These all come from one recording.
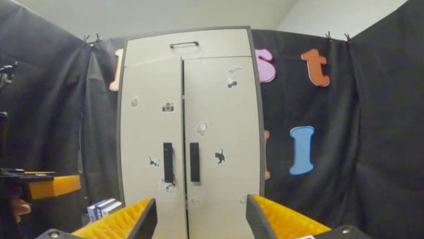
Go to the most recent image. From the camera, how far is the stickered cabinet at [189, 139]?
0.624 meters
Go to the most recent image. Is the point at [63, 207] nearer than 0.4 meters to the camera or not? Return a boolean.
false
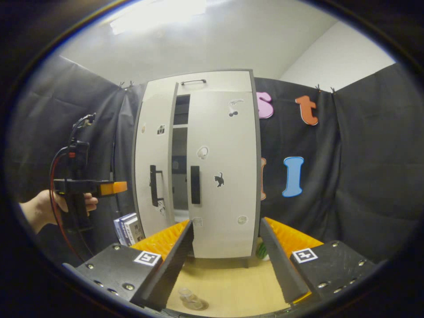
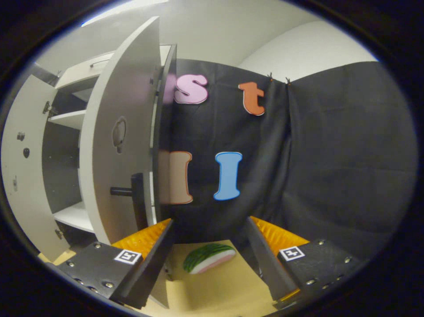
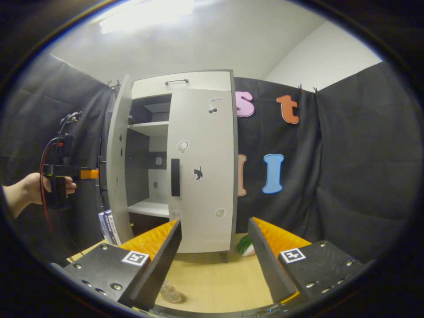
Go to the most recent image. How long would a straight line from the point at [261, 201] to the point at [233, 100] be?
0.765 meters
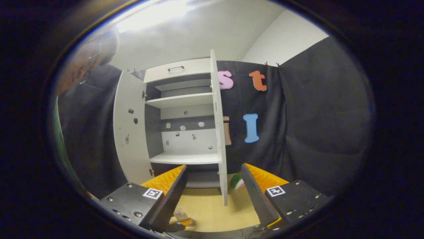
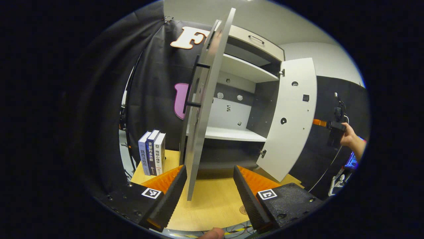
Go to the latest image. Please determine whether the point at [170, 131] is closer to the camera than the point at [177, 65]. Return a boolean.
false
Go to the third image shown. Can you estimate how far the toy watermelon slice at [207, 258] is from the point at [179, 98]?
0.899 meters
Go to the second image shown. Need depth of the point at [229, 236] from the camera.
0.481 meters
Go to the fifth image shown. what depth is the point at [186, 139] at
0.873 meters
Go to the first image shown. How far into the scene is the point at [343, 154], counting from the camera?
0.965 meters
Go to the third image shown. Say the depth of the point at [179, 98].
0.687 meters
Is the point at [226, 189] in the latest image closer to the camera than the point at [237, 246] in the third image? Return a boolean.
true
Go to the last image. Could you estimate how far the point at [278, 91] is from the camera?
0.539 meters
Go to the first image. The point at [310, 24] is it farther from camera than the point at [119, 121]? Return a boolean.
true
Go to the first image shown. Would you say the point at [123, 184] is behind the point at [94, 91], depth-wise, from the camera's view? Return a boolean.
false
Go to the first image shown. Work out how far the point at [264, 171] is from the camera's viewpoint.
0.612 meters
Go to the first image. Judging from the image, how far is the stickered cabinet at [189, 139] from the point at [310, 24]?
2.037 meters
